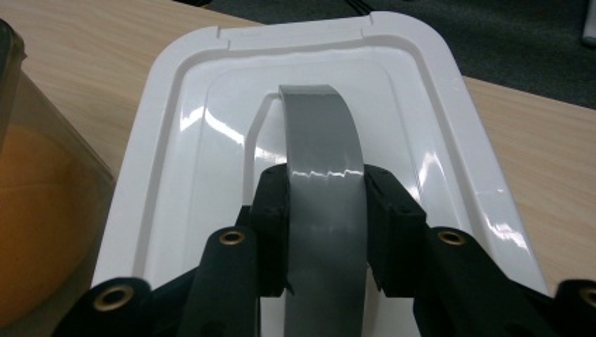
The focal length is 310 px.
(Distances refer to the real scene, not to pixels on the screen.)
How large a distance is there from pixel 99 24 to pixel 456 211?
436mm

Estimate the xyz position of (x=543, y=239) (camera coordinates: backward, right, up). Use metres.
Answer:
(-0.220, 0.180, -0.051)

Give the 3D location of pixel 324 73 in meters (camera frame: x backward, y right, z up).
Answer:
(-0.172, 0.015, 0.054)

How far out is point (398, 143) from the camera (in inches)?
5.36

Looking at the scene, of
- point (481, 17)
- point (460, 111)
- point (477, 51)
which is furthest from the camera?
point (481, 17)

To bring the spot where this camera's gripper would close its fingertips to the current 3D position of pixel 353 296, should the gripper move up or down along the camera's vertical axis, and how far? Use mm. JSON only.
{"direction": "down", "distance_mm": 27}

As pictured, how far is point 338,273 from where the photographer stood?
82 mm

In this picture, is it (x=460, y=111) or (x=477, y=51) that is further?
(x=477, y=51)

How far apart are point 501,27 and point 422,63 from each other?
1.456m

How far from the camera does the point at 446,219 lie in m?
0.110

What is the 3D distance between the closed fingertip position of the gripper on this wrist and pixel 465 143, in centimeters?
6.1

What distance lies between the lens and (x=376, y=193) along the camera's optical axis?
8.0 centimetres

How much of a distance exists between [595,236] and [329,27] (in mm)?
241

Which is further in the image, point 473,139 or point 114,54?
point 114,54

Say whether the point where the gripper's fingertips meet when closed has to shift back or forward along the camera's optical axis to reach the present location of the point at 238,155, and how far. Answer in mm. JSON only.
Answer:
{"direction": "forward", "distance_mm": 35}

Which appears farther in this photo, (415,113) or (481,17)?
(481,17)

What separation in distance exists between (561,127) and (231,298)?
1.094 feet

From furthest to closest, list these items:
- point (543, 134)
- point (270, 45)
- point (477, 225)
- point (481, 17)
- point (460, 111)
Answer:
point (481, 17), point (543, 134), point (270, 45), point (460, 111), point (477, 225)

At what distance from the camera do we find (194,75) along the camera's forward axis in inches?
7.09

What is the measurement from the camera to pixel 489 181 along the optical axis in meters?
0.109

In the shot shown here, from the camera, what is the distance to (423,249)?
0.229 ft

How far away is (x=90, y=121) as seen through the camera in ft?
0.955

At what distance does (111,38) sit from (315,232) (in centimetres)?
38.7

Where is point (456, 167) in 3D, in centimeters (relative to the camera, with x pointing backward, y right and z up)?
(-11.9, 6.2, 0.1)

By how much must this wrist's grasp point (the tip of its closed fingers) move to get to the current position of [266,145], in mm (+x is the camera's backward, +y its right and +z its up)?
(-38, -24, 20)

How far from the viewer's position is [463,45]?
121.9 cm

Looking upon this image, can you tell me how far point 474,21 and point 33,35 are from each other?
149.3 cm
